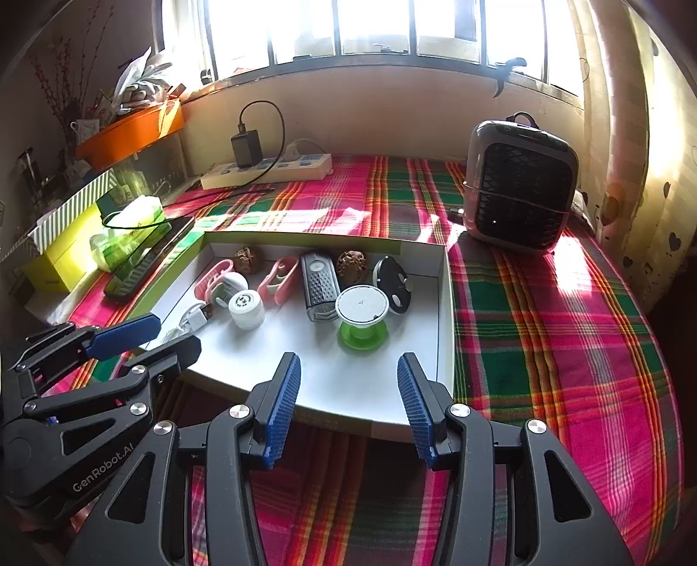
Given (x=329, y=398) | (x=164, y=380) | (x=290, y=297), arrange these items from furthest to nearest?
(x=290, y=297) → (x=329, y=398) → (x=164, y=380)

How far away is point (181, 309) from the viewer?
0.721 ft

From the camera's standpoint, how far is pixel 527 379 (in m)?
0.15

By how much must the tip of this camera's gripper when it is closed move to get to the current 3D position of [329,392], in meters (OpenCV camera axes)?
(-0.012, 0.027, 0.033)

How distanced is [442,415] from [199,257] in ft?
0.87

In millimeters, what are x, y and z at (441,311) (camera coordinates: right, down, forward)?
(71, 14, 190)

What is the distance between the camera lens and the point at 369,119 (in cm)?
44.2

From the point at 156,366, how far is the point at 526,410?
0.721 feet

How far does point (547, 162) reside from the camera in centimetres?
17.1

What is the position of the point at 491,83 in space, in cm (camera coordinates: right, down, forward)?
(27.2, -39.0, 33.2)

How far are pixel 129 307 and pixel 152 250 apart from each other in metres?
0.10

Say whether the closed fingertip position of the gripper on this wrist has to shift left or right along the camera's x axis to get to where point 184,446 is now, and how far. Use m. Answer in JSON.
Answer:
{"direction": "left", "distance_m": 0.050}

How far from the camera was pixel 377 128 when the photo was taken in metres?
0.45

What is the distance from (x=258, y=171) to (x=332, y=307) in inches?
13.66

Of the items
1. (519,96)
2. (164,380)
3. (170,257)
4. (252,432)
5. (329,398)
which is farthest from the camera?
(519,96)

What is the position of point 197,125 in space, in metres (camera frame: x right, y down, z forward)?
(-0.346, -0.389, 0.464)

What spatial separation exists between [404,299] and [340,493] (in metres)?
0.14

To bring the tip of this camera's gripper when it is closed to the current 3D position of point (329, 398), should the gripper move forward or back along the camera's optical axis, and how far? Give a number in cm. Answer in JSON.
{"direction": "forward", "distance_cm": 3.0}

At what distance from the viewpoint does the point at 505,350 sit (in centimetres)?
17.1

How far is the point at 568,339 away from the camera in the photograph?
0.553 feet

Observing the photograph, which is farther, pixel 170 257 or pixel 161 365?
pixel 170 257

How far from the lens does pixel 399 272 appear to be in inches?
8.03

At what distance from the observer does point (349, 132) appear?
1.528ft

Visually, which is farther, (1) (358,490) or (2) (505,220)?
(2) (505,220)

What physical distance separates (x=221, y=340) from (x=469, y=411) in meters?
0.18

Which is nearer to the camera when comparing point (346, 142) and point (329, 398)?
point (329, 398)

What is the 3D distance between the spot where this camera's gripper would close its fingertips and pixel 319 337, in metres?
0.07
